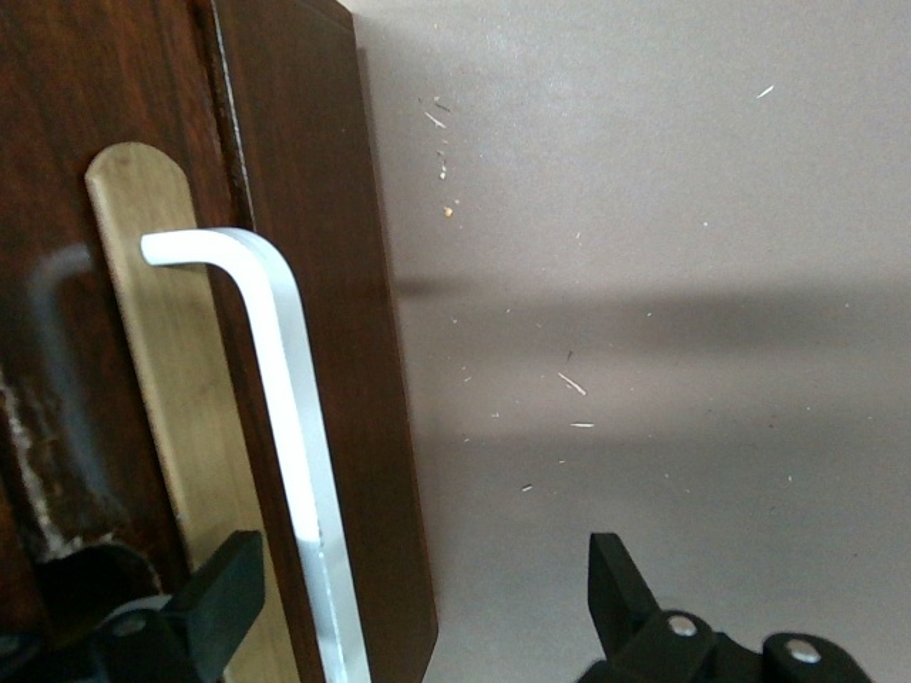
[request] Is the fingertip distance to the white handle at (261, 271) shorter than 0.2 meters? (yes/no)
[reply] Yes
